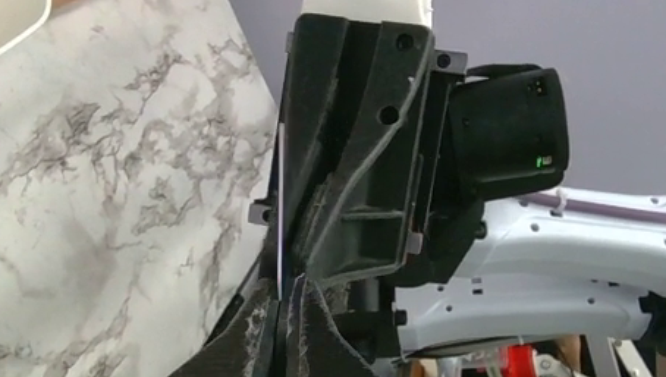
**Question:** How big is the depth gap between the spot at (467, 100) and the spot at (418, 33) in mm?
**Answer:** About 83 mm.

**Question:** How big is the depth gap between the spot at (157, 326) and the spot at (319, 248) in mm?
**Answer:** About 269 mm.

**Question:** How big is the depth gap between the spot at (652, 371) and the spot at (327, 173) in mm?
**Answer:** About 656 mm.

**Question:** What's the distance from my viewpoint to the spot at (113, 112) in mm?
**Answer:** 494 mm, roughly.

